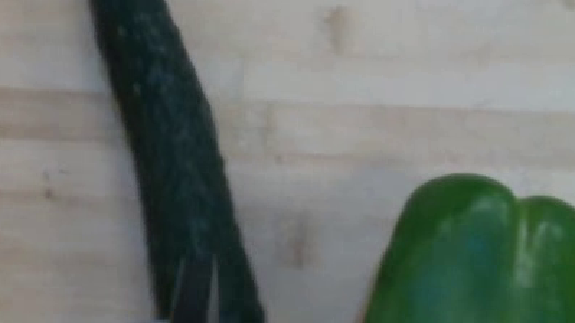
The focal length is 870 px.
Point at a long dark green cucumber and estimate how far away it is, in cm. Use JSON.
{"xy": [188, 205], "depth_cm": 31.0}
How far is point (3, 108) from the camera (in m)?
0.38
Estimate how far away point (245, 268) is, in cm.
30.9
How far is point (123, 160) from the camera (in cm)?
35.9
